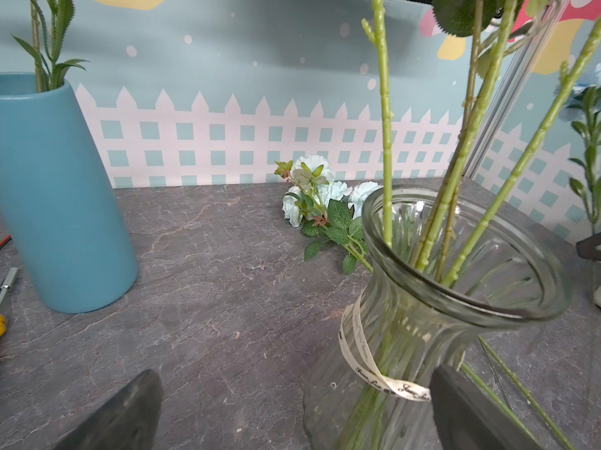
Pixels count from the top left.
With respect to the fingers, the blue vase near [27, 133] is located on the left.
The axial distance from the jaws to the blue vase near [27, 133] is 0.15 m.
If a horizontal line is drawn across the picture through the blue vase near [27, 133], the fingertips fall below it.
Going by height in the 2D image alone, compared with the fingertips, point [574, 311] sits higher.
